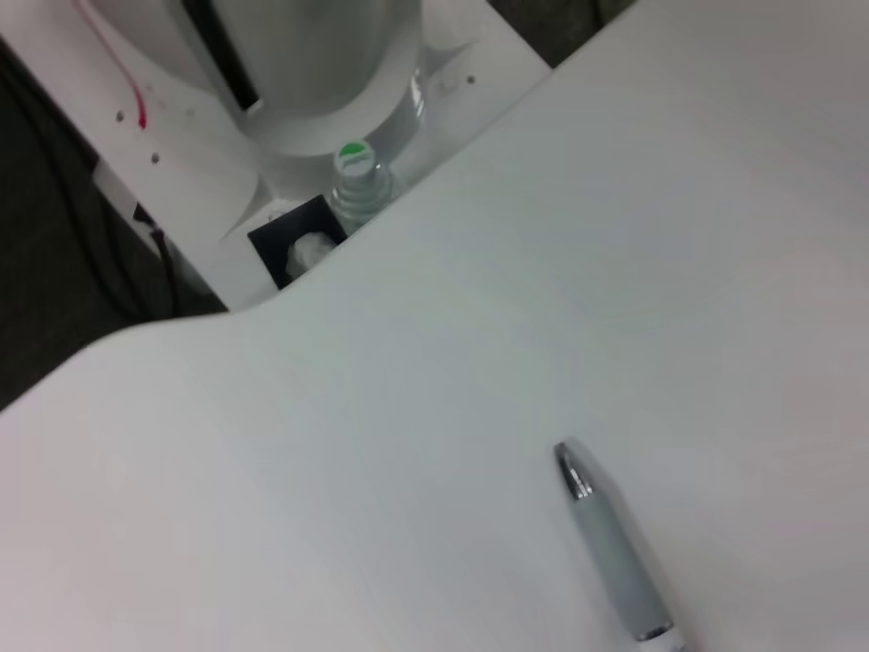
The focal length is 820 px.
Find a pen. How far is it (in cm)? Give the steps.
Pixel: (638, 603)
Edges: (595, 562), (630, 544)
Size in the image = √((630 − 595)² + (562 − 544)²) = 39 px
True size ≈ 1.1 cm
Depth = focal length × true size / size in the image = 820 × 1.1 / 39 = 23.1 cm
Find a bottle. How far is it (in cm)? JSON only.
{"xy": [367, 189], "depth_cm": 64.3}
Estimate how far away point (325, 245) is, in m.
0.696
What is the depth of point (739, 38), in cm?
26.9
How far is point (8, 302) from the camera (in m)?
1.053
